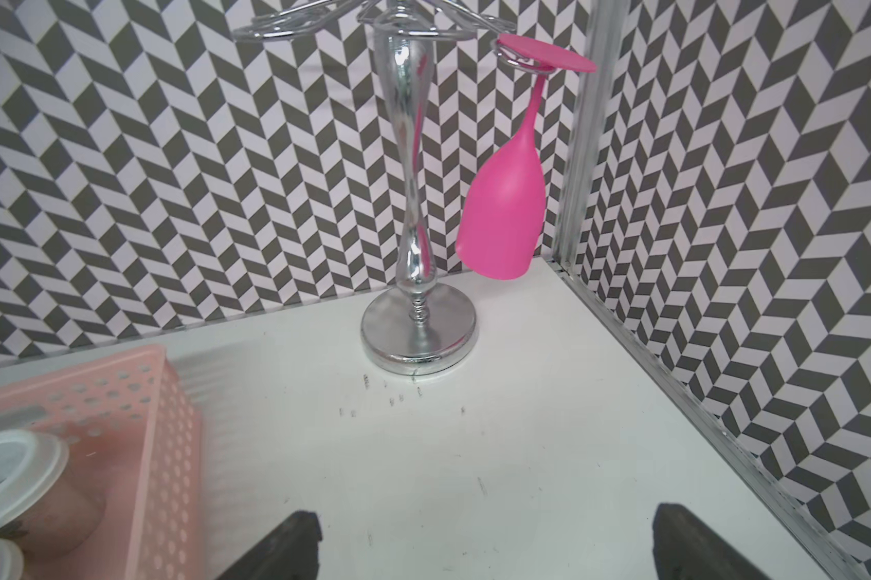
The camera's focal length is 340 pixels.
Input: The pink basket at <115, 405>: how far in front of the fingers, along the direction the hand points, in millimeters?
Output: Roughly 170 millimeters
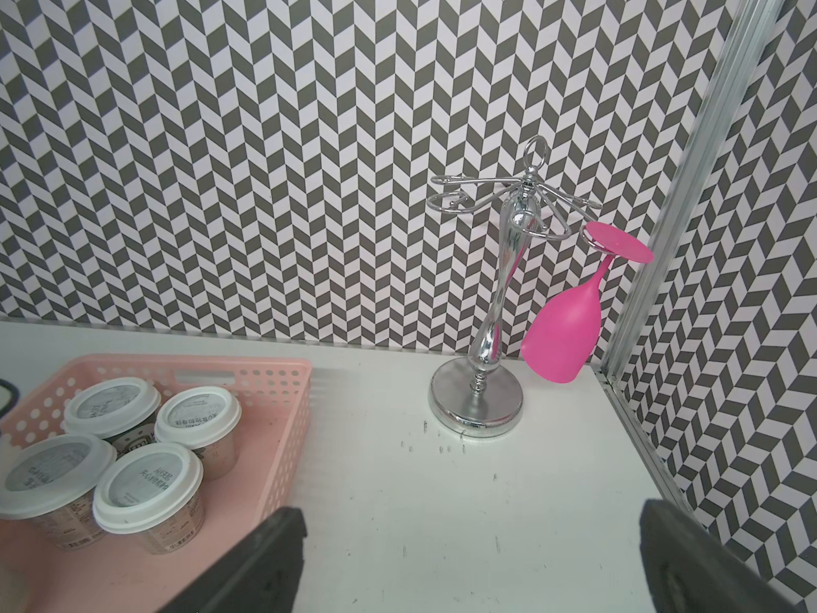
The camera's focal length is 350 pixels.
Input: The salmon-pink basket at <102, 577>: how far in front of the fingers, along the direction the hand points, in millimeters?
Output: Roughly 111 millimeters
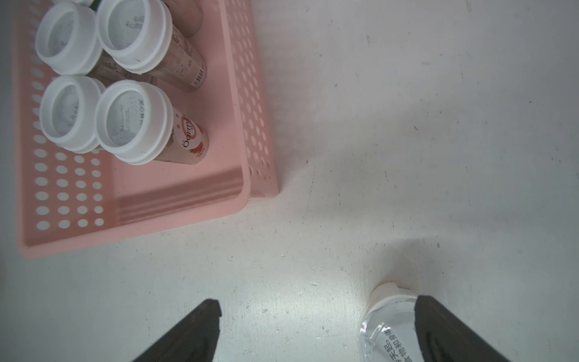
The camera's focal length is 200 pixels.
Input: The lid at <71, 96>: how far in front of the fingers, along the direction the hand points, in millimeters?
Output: Roughly 158 millimeters
